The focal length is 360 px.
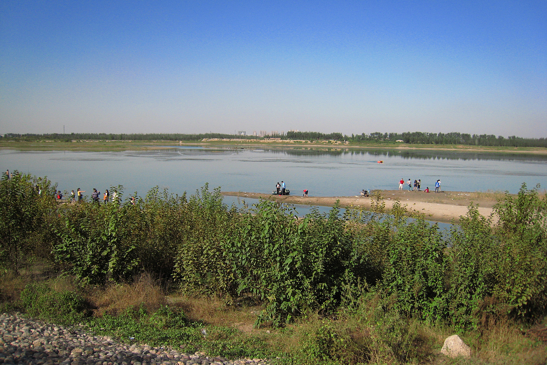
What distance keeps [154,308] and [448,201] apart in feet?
120

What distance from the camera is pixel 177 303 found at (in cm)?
1085

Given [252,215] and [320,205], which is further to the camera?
[320,205]

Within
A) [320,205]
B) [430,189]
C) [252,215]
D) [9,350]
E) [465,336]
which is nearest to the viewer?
[9,350]

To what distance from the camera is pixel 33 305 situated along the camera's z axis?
361 inches

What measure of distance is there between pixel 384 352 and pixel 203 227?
21.5 ft

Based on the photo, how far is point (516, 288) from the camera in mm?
8258

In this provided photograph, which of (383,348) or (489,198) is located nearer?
(383,348)

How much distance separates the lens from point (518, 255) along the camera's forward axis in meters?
8.48

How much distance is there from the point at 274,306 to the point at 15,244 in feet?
31.9

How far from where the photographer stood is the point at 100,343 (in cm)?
778

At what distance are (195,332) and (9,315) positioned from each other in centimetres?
459

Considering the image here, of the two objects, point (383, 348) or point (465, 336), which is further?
point (465, 336)

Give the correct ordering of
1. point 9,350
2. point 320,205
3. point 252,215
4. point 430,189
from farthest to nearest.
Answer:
point 430,189
point 320,205
point 252,215
point 9,350

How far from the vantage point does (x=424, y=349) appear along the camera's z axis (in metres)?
8.08

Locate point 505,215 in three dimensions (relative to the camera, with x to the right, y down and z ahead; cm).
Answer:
(660, 93, 1026)

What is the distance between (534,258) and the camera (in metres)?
8.16

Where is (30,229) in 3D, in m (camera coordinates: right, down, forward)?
(-8.75, 1.68, 12.97)

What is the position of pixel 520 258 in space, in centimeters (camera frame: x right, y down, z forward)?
(573, 177, 835)

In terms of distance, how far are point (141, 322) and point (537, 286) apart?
9364 mm

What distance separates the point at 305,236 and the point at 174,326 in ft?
13.1

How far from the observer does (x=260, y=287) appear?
962 cm

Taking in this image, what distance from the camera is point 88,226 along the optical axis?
38.8 ft
